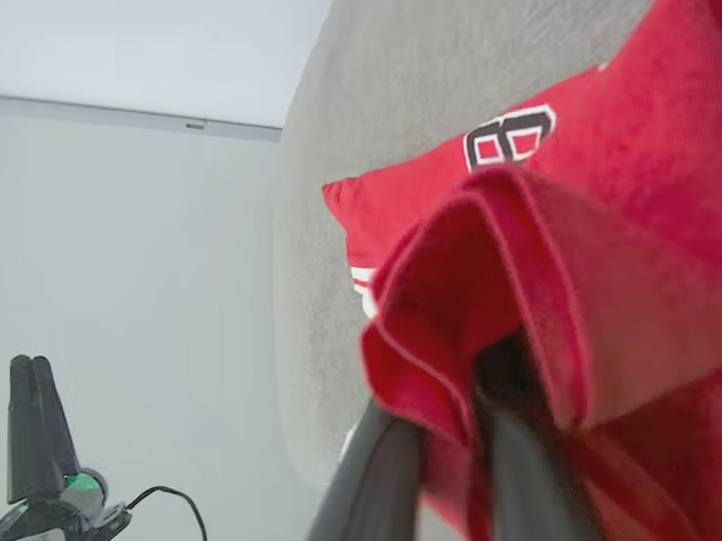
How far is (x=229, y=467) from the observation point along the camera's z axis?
39.79 inches

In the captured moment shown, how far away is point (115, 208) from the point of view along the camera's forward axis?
1.022m

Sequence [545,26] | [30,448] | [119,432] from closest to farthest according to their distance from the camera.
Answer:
[545,26], [30,448], [119,432]

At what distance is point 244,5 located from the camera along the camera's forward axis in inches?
30.48

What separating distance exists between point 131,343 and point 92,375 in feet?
0.267

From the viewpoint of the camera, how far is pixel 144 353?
39.34 inches

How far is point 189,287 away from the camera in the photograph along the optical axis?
1.036 metres

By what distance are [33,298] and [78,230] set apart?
13.8 centimetres

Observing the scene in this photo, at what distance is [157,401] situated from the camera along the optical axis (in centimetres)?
99.4

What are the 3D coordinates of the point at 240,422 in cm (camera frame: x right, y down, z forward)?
(-22.6, 28.9, 102.4)

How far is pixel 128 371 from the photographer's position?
990 mm

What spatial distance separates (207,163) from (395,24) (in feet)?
2.676

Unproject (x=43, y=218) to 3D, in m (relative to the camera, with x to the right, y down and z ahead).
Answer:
(-0.542, -0.089, 0.982)

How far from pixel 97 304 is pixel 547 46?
97.6 cm

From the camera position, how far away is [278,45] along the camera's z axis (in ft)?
2.825

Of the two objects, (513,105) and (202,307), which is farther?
(202,307)

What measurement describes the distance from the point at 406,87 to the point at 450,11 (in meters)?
0.062

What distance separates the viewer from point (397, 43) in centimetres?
33.6

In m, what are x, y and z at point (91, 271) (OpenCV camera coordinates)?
(-0.472, 0.002, 0.997)

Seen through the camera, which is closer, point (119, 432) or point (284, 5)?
point (284, 5)

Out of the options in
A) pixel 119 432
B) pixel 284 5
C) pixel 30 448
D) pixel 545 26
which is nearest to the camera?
pixel 545 26

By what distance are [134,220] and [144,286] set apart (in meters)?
0.122
